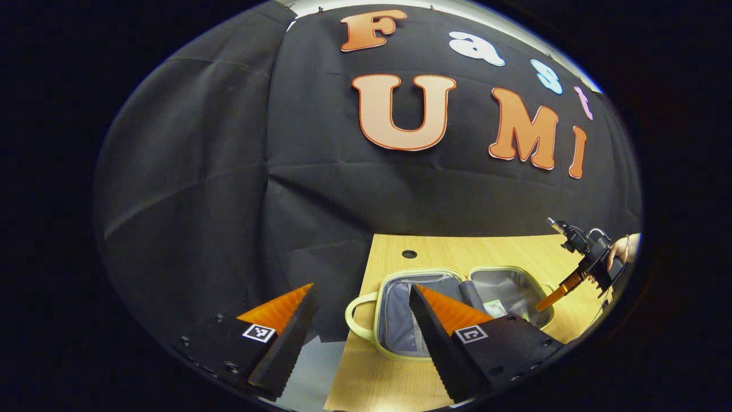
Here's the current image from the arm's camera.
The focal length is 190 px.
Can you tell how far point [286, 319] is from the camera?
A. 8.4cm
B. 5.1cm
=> A
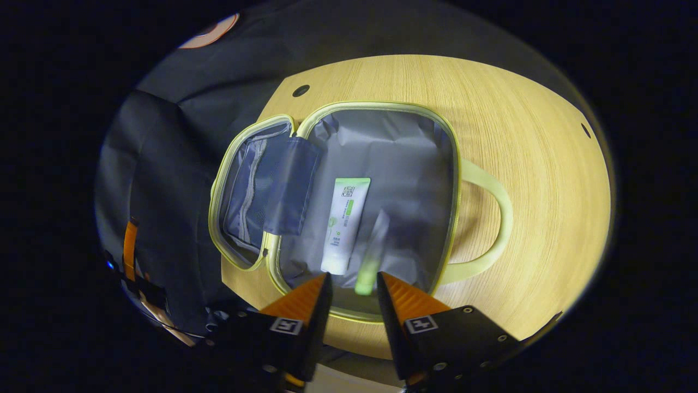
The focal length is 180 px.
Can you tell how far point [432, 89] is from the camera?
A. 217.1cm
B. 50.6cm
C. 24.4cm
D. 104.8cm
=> C
